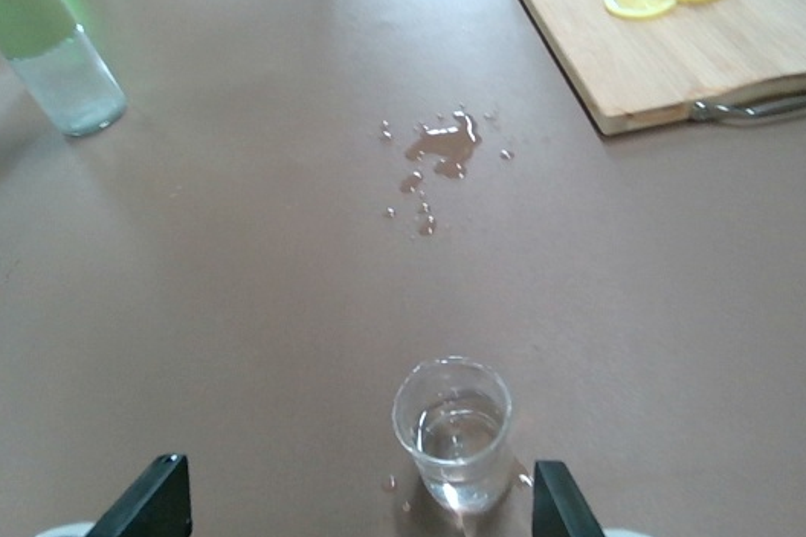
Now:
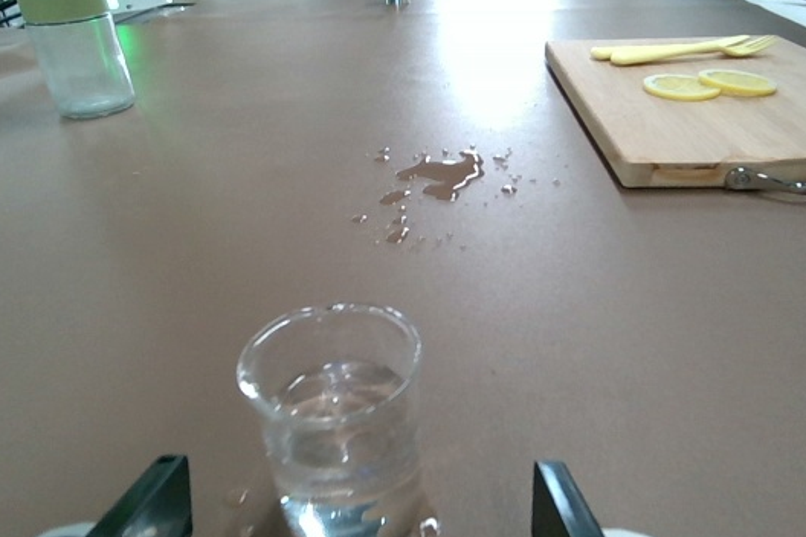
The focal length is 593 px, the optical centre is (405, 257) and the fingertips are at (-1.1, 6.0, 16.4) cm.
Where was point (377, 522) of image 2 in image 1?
[489, 488]
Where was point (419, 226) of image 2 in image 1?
[441, 212]
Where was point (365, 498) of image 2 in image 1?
[478, 476]
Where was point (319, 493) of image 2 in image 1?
[453, 479]
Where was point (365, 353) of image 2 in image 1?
[464, 384]
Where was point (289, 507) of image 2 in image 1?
[432, 486]
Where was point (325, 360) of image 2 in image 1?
[438, 393]
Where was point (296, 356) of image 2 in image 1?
[420, 397]
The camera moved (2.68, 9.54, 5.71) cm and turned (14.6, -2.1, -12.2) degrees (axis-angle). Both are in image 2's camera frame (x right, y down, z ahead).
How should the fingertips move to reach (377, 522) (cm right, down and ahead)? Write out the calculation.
Match in image 1: (489, 488)
Lens distortion: small
With the camera's turn undone = (489, 488) rotated by (-14.6, 2.1, 12.2) degrees = (449, 705)
Parallax in y = 705 - 522 = 183 px
Pixels from centre = 705 - 257 = 448 px
Depth = (focal length * move down - pixels from centre * move ahead) / parallax = (593 * 9.54 - 448 * 5.71) / 183 = (5657.22 - 2558.08) / 183 = 3099.14 / 183 = 16.9 cm
Right of the camera = (x - centre x) * depth / focal length = (377 - 405) * 16.9 / 593 = -0.8 cm
Down from the camera = (y - centre y) * depth / focal length = (522 - 257) * 16.9 / 593 = 7.6 cm
Offset = (right, down, depth) - fingertips = (-0.8, 7.6, 16.9) - (-1.1, 6.0, 16.4) = (0.3, 1.6, 0.5) cm
Between the fingers? maybe
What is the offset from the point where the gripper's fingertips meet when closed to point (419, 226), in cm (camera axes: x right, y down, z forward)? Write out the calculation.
Match in image 1: (441, 212)
Lens distortion: small
With the camera's turn undone = (441, 212) rotated by (-14.6, 2.1, 12.2) degrees = (456, 375)
Parallax in y = 375 - 226 = 149 px
Pixels from centre = 375 - 257 = 118 px
Depth = (focal length * move down - pixels from centre * move ahead) / parallax = (593 * 9.54 - 118 * 5.71) / 149 = (5657.22 - 673.78) / 149 = 4983.44 / 149 = 33.4 cm
Right of the camera = (x - centre x) * depth / focal length = (419 - 405) * 33.4 / 593 = 0.8 cm
Down from the camera = (y - centre y) * depth / focal length = (226 - 257) * 33.4 / 593 = -1.7 cm
Offset = (right, down, depth) - fingertips = (0.8, -1.7, 33.4) - (-1.1, 6.0, 16.4) = (1.9, -7.7, 17.0) cm
Between the fingers? no
